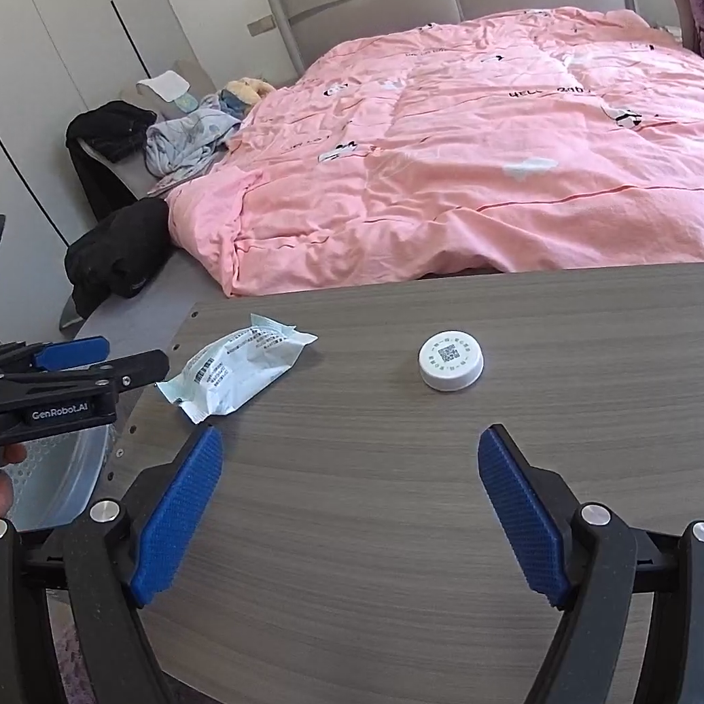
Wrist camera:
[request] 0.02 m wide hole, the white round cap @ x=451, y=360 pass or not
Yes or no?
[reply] No.
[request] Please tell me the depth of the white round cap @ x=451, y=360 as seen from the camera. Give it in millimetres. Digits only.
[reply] 244
